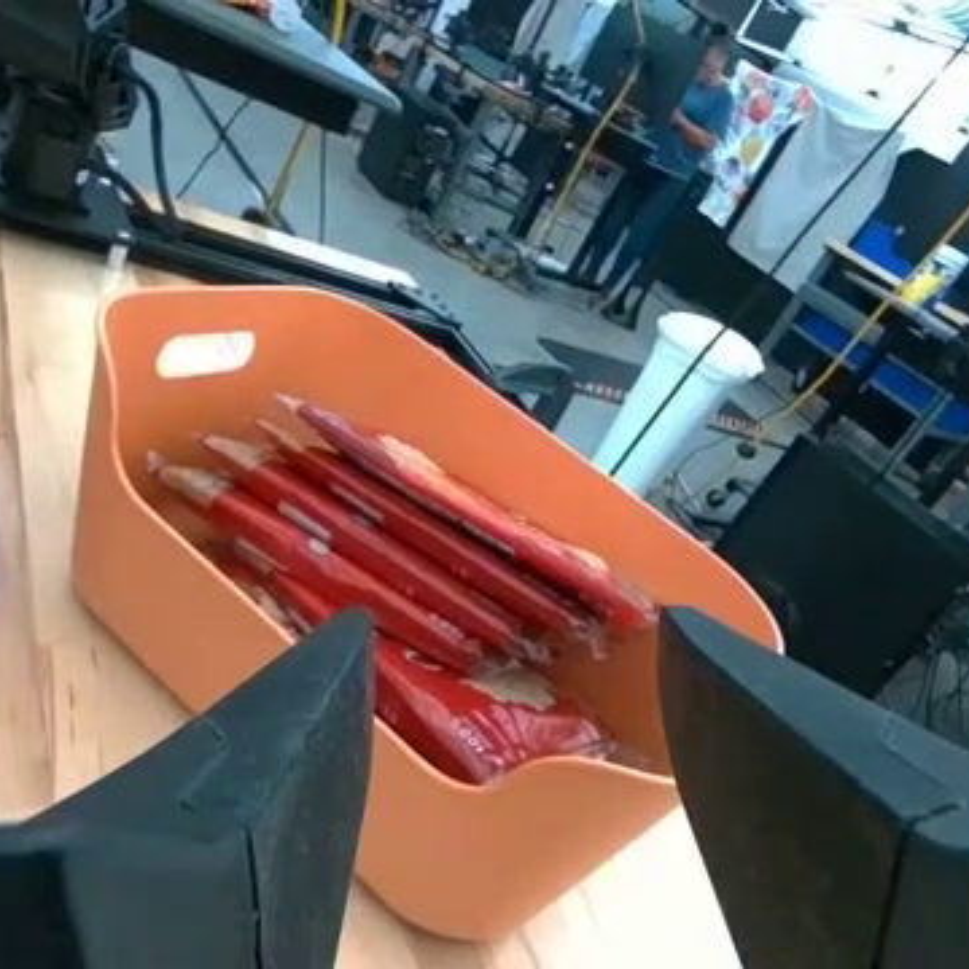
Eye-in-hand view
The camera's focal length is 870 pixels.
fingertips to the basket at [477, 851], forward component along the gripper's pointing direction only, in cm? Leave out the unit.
11.8
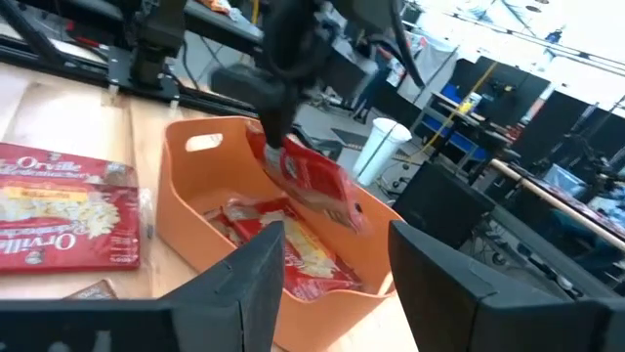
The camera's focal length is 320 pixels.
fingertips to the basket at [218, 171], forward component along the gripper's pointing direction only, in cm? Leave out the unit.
31.6
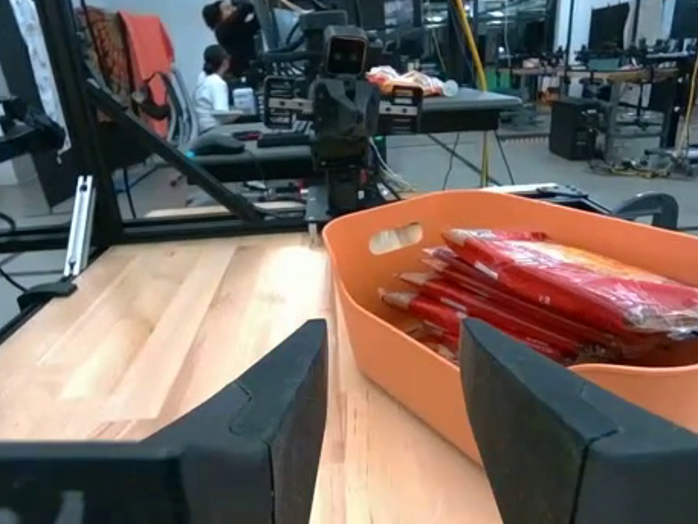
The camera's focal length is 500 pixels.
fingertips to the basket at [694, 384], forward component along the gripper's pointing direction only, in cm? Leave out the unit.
7.6
